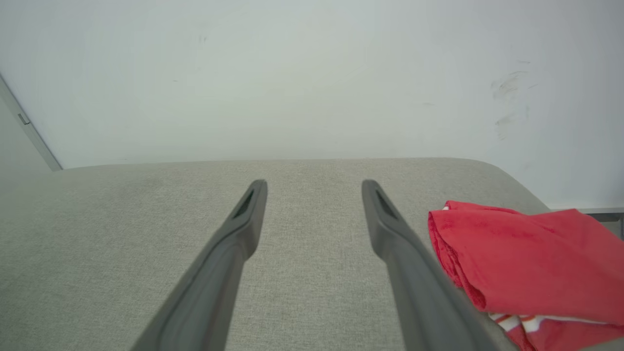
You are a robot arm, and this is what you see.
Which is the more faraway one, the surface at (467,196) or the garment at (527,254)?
That would be the surface at (467,196).
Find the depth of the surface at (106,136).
The camera is 73.2 cm from the surface at (106,136).
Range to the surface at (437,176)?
Estimated at 43.6 cm.
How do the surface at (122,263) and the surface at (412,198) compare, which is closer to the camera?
The surface at (122,263) is closer to the camera.
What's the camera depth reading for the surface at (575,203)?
71.6 cm.
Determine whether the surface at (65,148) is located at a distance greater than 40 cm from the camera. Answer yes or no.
Yes.
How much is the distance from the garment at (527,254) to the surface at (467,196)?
Estimated: 14.8 cm.
